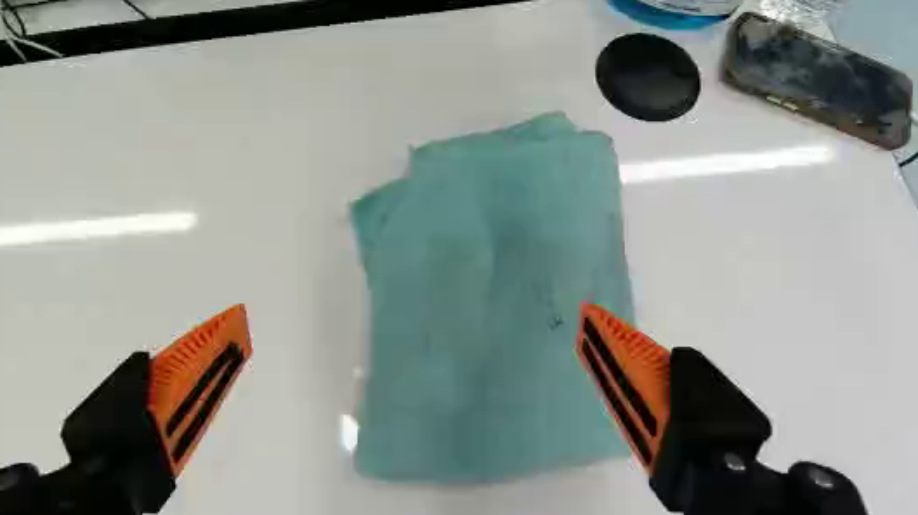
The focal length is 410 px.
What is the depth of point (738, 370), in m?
0.292
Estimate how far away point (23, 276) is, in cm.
31.8
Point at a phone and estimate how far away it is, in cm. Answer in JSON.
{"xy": [818, 80], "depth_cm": 34.7}
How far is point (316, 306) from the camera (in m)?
0.309
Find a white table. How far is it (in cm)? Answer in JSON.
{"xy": [61, 361], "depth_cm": 29.9}
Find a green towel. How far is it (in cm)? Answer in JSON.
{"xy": [497, 311], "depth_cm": 28.1}
